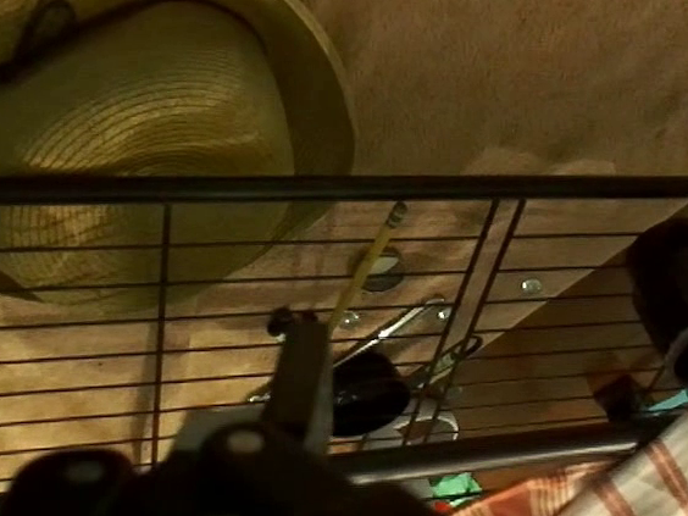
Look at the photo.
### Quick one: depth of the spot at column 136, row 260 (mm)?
Close to 497 mm.

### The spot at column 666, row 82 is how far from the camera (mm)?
Depth: 666 mm.

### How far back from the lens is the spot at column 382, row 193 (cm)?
Its depth is about 48.4 cm.

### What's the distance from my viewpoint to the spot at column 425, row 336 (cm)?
Its depth is about 82.9 cm.

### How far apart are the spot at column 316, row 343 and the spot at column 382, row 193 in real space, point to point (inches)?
Estimated: 13.5 in.

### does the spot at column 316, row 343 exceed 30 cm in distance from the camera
no

